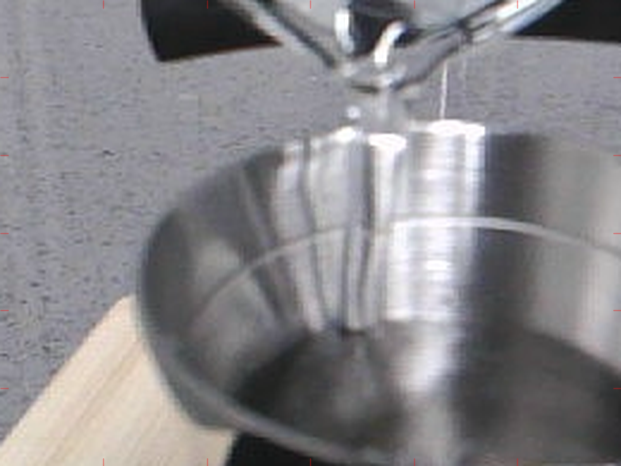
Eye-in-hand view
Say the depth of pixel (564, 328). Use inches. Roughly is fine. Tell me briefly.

Estimated at 4 inches.

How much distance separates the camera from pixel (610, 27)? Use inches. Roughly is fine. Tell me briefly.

Around 5 inches.

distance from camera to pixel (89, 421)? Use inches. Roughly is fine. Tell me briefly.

The camera is 12 inches from pixel (89, 421).

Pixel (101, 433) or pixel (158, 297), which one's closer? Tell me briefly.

Pixel (158, 297) is nearer the lens.

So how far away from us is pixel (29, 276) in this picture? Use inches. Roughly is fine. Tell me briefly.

About 16 inches from the camera.

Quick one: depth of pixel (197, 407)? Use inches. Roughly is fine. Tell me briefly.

Its depth is about 3 inches.

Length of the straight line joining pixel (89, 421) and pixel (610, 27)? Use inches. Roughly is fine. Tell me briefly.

Looks like 8 inches.

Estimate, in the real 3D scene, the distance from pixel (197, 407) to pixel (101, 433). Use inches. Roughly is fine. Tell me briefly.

Roughly 9 inches.

